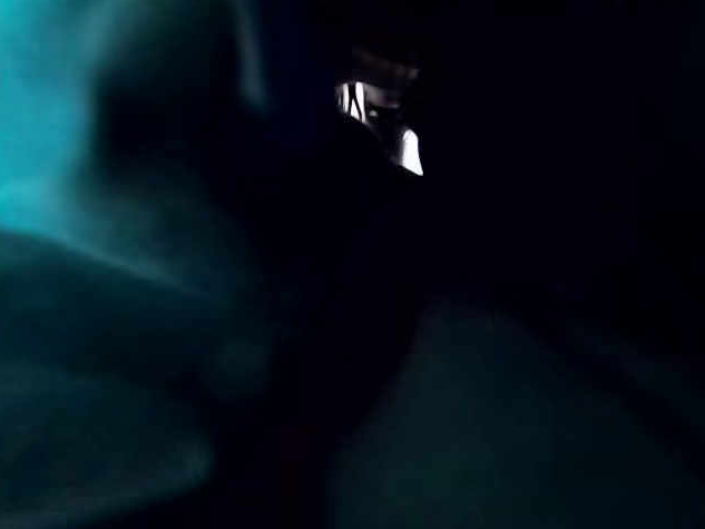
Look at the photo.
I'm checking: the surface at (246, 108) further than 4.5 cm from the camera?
Yes.
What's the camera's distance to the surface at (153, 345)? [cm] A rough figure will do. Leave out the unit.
7
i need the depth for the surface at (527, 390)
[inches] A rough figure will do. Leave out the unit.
3
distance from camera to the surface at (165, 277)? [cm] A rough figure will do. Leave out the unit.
8
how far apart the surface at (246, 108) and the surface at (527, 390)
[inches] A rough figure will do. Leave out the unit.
4
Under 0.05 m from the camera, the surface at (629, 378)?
No.
